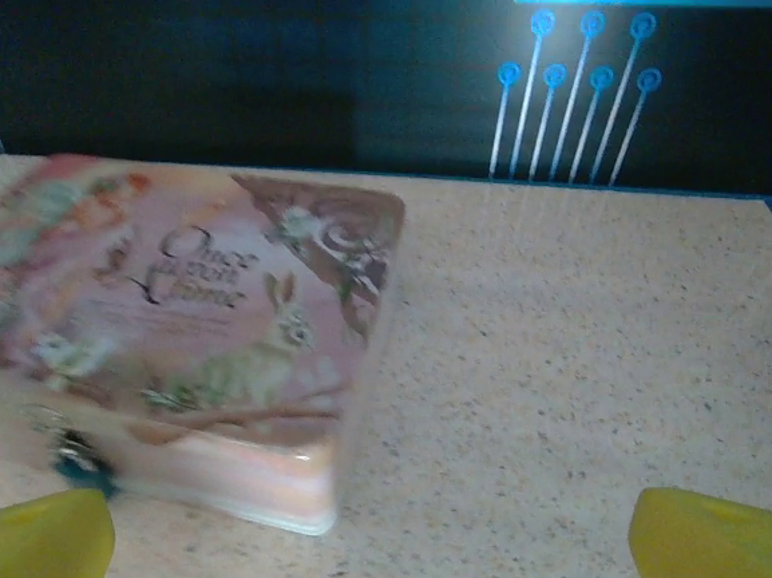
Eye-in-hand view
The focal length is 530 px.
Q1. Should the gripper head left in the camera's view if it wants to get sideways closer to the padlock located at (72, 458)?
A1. yes

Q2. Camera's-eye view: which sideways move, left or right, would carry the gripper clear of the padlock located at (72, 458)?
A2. right

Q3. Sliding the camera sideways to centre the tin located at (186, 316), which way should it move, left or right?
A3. left

